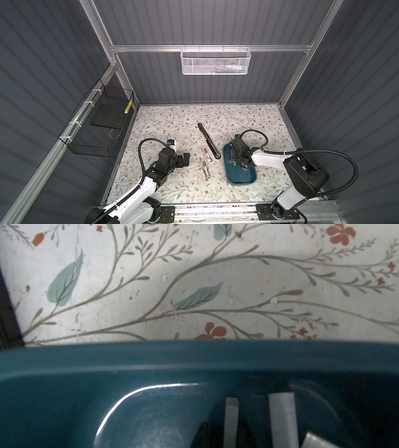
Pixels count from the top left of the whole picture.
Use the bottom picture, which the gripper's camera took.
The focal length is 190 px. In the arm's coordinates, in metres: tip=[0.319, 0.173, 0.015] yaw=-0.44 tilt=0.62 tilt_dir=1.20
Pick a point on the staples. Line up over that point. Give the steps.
Staples: at (283, 424)
Spot straight below the gripper: (222, 433)
Gap right in the image ≈ 0.030 m
Gap up in the image ≈ 0.005 m
Image right, in the arm's axes = (cos(yaw), sin(yaw)) = (cos(-0.44), sin(-0.44)) = (0.905, -0.426)
Image up, in the arm's axes = (-sin(yaw), cos(yaw)) = (0.426, 0.905)
Move = gap right · image right + gap up · image up = 0.030 · (0.905, -0.426) + 0.005 · (0.426, 0.905) = (0.029, -0.008) m
New position = tip + move = (0.319, 0.173) + (0.029, -0.008) = (0.348, 0.165) m
Length of the move = √(0.029² + (-0.008)²) = 0.030 m
Lined up before moving (within 0.02 m)? 0.030 ≥ 0.02, so no
